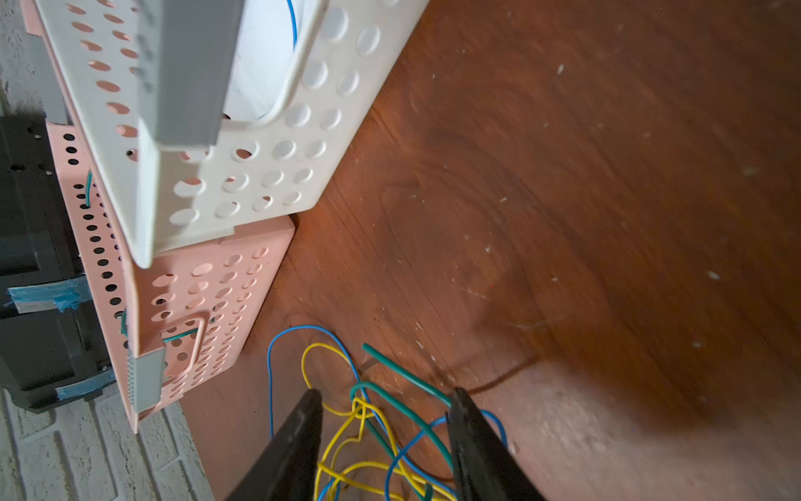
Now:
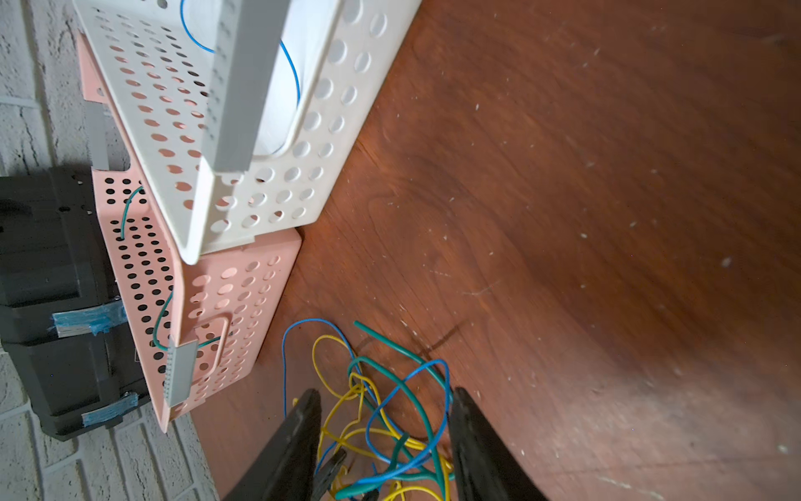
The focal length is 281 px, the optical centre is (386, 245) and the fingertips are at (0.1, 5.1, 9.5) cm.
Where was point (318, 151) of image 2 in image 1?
[320, 119]
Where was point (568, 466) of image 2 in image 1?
out of view
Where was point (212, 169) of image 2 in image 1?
[156, 141]
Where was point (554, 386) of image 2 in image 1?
[625, 459]
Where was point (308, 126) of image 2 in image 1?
[308, 83]
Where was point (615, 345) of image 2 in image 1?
[736, 430]
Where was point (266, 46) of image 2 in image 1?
out of view
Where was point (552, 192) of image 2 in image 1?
[670, 206]
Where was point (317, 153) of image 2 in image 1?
[319, 122]
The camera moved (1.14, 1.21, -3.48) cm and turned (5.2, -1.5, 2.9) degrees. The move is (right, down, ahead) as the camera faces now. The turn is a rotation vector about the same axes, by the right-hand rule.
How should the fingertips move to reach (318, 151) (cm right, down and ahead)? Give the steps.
In image 1: (320, 119)
Lens distortion: small
Corrected for the turn = (320, 119) rotated by (-5.2, 1.5, -2.9) degrees = (324, 152)
Parallax in x = 324 - 318 = 6 px, too small to triangulate
Depth: about 14.4 cm
Right of the camera: about -3.5 cm
Down from the camera: about -4.5 cm
From the fingertips = (right, down, depth) - fingertips = (-3.5, -4.5, 14.4) - (0.1, 5.1, 9.5) = (-3.6, -9.6, 4.9) cm
Would closing now pinch that exact spot? no
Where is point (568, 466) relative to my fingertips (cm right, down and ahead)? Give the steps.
In image 1: out of view, so can't triangulate
Depth: about 11.5 cm
Right of the camera: about 7.5 cm
Down from the camera: about 8.4 cm
From the fingertips = (right, down, depth) - fingertips = (7.5, 8.4, 11.5) - (0.1, 5.1, 9.5) = (7.4, 3.3, 2.0) cm
Would closing now pinch that exact spot? no
